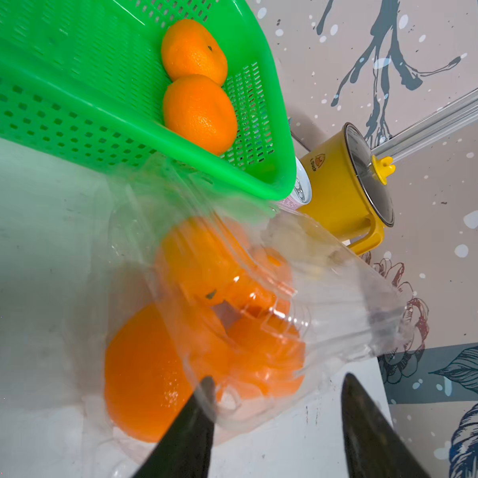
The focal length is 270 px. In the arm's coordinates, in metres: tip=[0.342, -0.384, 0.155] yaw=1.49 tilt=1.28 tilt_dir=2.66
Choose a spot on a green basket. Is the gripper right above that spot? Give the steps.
Green basket: pixel (48, 73)
Going straight down, the gripper lands at: (151, 401)
Offset right in the picture: about -0.100 m
Offset up in the picture: about 0.109 m
Picture right, in the arm's axes = (cos(yaw), sin(yaw)) = (cos(1.49), sin(1.49)) = (0.081, 0.997)
Picture up, in the arm's axes = (-sin(yaw), cos(yaw)) = (-0.997, 0.081)
Move = offset right * picture right + offset up * picture up = -0.100 * (0.081, 0.997) + 0.109 * (-0.997, 0.081) = (-0.117, -0.091) m
Target = tip + move = (0.342, -0.384) + (-0.117, -0.091) = (0.225, -0.475) m
Length of the move = sqrt((-0.117)^2 + (-0.091)^2) = 0.148 m
Lined up (within 0.02 m)? 0.148 >= 0.02, so no
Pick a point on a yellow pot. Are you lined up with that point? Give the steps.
Yellow pot: pixel (351, 204)
Going straight down, the gripper lands at: (151, 401)
Offset right in the picture: about 0.214 m
Offset up in the picture: about 0.241 m
Picture right, in the arm's axes = (cos(yaw), sin(yaw)) = (cos(1.49), sin(1.49)) = (0.081, 0.997)
Picture up, in the arm's axes = (-sin(yaw), cos(yaw)) = (-0.997, 0.081)
Move = offset right * picture right + offset up * picture up = 0.214 * (0.081, 0.997) + 0.241 * (-0.997, 0.081) = (-0.223, 0.233) m
Target = tip + move = (0.342, -0.384) + (-0.223, 0.233) = (0.119, -0.151) m
Length of the move = sqrt((-0.223)^2 + 0.233^2) = 0.323 m
Lined up (within 0.02 m)? 0.323 >= 0.02, so no
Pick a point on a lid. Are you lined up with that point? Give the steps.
Lid: pixel (359, 150)
Going straight down, the gripper lands at: (151, 401)
Offset right in the picture: about 0.203 m
Offset up in the picture: about 0.319 m
Picture right, in the arm's axes = (cos(yaw), sin(yaw)) = (cos(1.49), sin(1.49)) = (0.081, 0.997)
Picture up, in the arm's axes = (-sin(yaw), cos(yaw)) = (-0.997, 0.081)
Move = offset right * picture right + offset up * picture up = 0.203 * (0.081, 0.997) + 0.319 * (-0.997, 0.081) = (-0.302, 0.228) m
Target = tip + move = (0.342, -0.384) + (-0.302, 0.228) = (0.040, -0.156) m
Length of the move = sqrt((-0.302)^2 + 0.228^2) = 0.378 m
Lined up (within 0.02 m)? 0.378 >= 0.02, so no
